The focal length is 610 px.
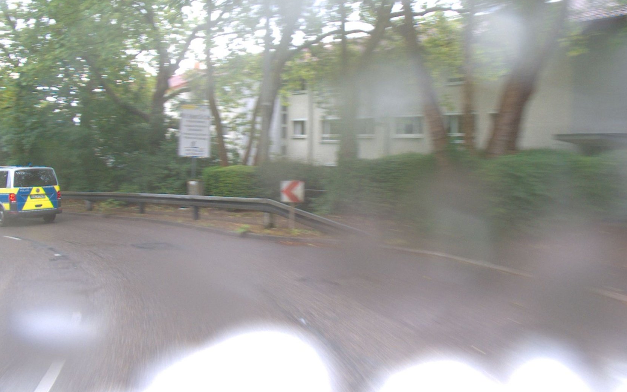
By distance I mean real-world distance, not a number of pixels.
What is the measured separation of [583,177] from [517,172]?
1.44 m

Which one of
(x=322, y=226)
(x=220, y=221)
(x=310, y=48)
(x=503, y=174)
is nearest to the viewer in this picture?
(x=503, y=174)

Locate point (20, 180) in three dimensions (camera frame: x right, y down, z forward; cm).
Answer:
(-975, -49, 2035)

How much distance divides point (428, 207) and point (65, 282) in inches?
339

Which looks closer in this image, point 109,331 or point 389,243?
point 109,331

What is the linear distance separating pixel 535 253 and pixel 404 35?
5191 millimetres

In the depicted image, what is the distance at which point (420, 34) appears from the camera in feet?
42.6

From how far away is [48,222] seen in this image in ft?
71.6

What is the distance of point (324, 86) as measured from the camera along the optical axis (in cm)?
3031

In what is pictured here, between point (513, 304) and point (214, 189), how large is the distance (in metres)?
16.1

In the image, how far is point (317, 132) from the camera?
121ft

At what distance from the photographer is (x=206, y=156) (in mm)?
24273

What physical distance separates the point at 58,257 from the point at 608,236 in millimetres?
11225

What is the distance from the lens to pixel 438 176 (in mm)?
14741

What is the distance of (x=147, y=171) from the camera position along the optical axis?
2587 centimetres

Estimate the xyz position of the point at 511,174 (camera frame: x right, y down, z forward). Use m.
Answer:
(3.78, -0.39, 11.61)

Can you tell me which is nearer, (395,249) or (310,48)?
(395,249)

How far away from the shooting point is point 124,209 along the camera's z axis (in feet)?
85.2

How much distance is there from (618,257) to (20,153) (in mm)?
28926

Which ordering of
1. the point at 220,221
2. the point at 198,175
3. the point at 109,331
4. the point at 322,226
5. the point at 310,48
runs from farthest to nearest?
1. the point at 310,48
2. the point at 198,175
3. the point at 220,221
4. the point at 322,226
5. the point at 109,331

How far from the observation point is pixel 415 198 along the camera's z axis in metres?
15.3

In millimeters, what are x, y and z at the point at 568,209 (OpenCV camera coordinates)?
(5061, 263, 12064)

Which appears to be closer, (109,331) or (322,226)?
(109,331)
